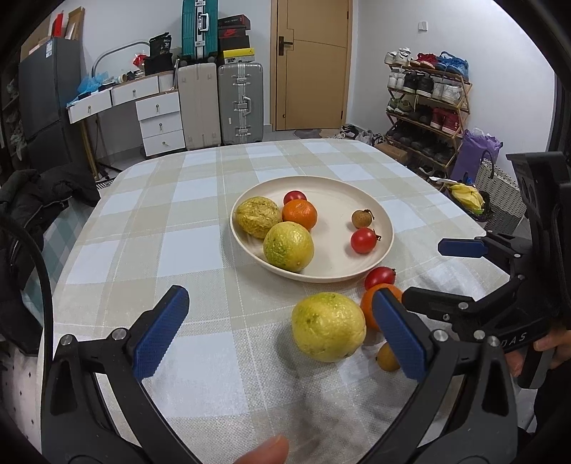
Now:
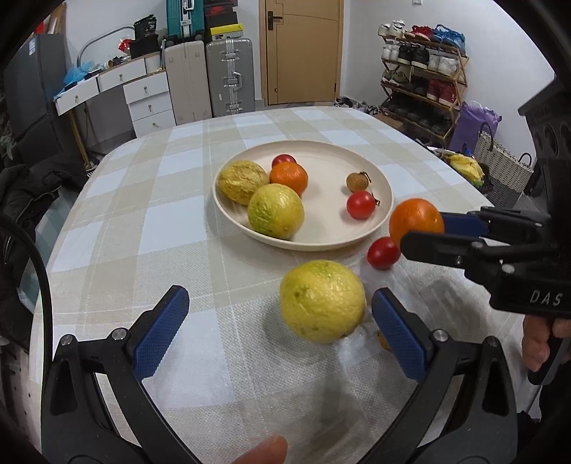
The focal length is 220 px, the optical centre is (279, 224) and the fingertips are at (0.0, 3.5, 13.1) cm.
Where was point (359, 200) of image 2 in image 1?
[362, 237]
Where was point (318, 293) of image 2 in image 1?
[326, 320]
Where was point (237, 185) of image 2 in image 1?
[253, 220]
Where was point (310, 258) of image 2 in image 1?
[318, 289]
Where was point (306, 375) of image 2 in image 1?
[312, 389]
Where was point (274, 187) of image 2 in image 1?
[288, 225]
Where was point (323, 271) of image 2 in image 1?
[331, 301]
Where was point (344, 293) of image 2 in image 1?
[347, 320]
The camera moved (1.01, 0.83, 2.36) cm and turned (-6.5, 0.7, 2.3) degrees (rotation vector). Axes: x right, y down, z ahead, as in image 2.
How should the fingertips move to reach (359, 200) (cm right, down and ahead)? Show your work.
Same point in image 1: (362, 237)
Lens distortion: small
Corrected for the turn = (362, 237) rotated by (6.5, -0.7, -2.3) degrees = (359, 209)
Disparity in y = 209 - 200 = 9 px, too small to triangulate
Depth by eye ≈ 20.6 cm
Right of the camera ≈ 7.8 cm
Down from the camera ≈ -2.3 cm
Offset = (right, down, depth) - fingertips = (7.8, -2.3, 20.6) - (0.0, 3.5, 13.1) = (7.8, -5.8, 7.5) cm
If I closed now, would that point be between the fingertips? no
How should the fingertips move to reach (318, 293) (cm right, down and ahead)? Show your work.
Same point in image 1: (326, 320)
Lens distortion: small
Corrected for the turn = (326, 320) rotated by (6.5, -0.7, -2.3) degrees = (325, 290)
Disparity in x = 325 - 318 = 7 px, too small to triangulate
Depth by eye ≈ 11.6 cm
Right of the camera ≈ 2.1 cm
Down from the camera ≈ 3.8 cm
Offset = (right, down, depth) - fingertips = (2.1, 3.8, 11.6) - (0.0, 3.5, 13.1) = (2.1, 0.3, -1.5) cm
If I closed now, would that point be between the fingertips? maybe
